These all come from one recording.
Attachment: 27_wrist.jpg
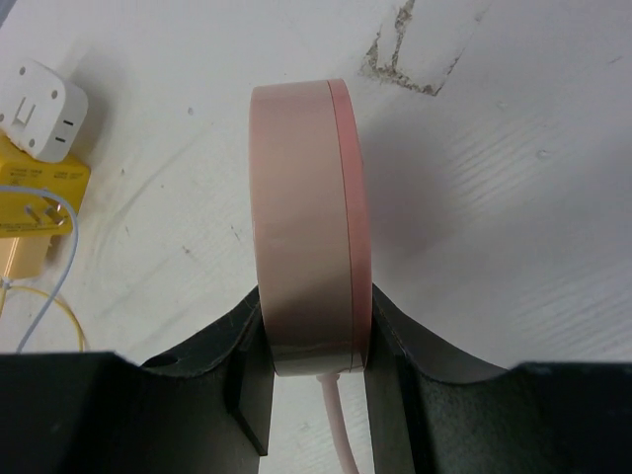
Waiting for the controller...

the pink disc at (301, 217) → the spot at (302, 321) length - 2.6 centimeters.
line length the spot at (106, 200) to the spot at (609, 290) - 31.5 centimeters.
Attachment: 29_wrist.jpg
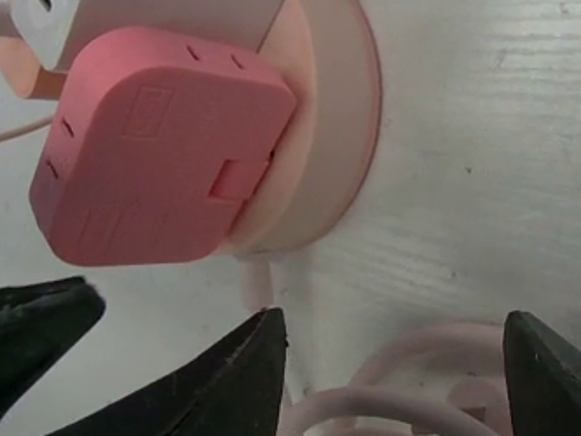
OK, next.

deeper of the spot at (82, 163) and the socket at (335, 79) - The socket at (335, 79).
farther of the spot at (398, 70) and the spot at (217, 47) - The spot at (398, 70).
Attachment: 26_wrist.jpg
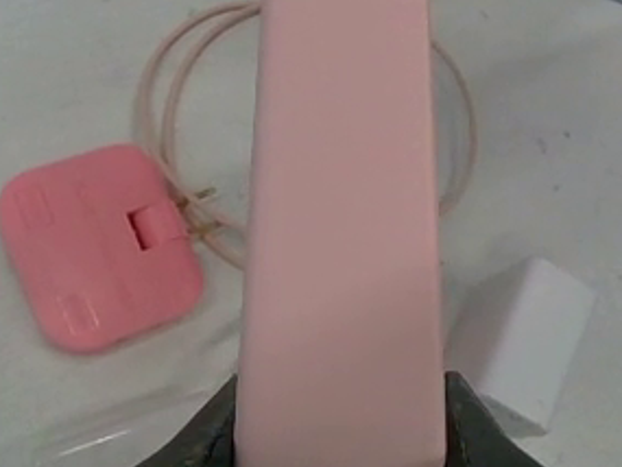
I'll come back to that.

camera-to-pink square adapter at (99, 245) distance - 29.5 centimeters.
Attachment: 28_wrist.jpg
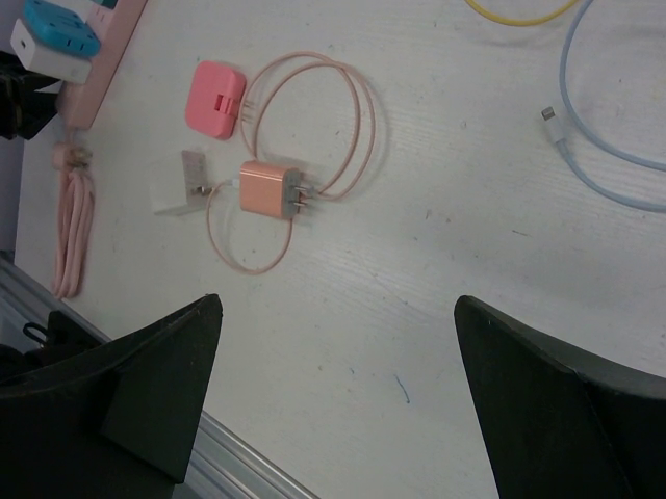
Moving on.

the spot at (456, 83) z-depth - 28.0 centimeters.
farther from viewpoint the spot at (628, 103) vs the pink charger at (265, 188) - The pink charger at (265, 188).
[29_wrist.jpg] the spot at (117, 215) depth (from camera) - 18.3 centimeters.
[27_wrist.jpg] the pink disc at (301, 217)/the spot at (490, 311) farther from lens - The spot at (490, 311).
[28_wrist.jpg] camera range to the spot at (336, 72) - 32.7 centimeters.
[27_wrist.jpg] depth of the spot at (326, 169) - 9.2 centimeters.
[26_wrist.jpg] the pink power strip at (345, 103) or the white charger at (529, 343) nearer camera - The pink power strip.
